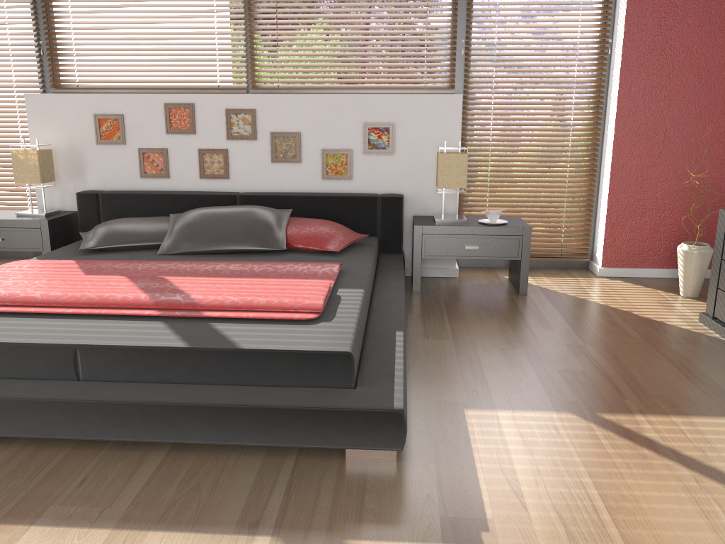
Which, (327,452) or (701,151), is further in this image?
(701,151)

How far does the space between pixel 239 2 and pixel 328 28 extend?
2.11 ft

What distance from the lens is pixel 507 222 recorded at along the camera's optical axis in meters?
3.92

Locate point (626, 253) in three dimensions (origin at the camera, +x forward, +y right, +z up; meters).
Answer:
(4.28, 1.80, 0.12)

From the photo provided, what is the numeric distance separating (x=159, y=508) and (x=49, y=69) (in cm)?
378

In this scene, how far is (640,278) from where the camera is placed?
4.28 meters

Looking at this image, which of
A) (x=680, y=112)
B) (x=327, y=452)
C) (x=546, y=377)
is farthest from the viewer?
(x=680, y=112)

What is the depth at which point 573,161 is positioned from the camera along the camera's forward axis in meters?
4.32

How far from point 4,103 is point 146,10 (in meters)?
1.28

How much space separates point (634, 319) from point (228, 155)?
270cm

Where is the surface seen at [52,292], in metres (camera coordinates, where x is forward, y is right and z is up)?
(2.51, -1.24, -0.08)

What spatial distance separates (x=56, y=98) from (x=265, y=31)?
4.80 ft

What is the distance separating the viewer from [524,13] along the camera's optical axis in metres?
4.14

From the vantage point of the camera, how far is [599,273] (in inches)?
169

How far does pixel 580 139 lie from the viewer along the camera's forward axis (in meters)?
4.30

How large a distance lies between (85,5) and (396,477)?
398cm

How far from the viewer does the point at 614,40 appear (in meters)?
4.12

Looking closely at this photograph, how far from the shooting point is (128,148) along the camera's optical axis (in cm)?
422

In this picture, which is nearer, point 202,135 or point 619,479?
point 619,479

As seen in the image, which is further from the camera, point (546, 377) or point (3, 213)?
point (3, 213)

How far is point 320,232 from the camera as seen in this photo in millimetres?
3559

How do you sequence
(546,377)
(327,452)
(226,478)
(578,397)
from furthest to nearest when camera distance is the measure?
(546,377) > (578,397) > (327,452) > (226,478)

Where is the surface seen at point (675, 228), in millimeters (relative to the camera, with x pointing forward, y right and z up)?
(4220, 2101, 293)
